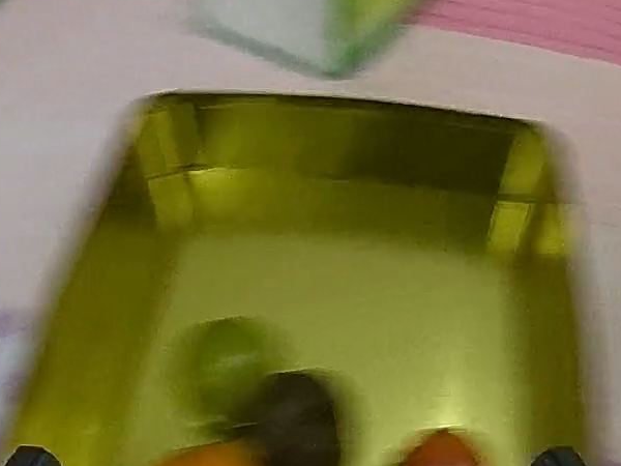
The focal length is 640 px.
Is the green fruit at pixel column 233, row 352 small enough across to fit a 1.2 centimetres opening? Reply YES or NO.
NO
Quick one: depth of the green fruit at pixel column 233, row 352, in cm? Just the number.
20.9
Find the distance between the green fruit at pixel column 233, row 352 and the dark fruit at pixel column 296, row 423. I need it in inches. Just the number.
1.3
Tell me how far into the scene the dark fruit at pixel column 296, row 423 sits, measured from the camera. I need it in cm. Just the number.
19.7
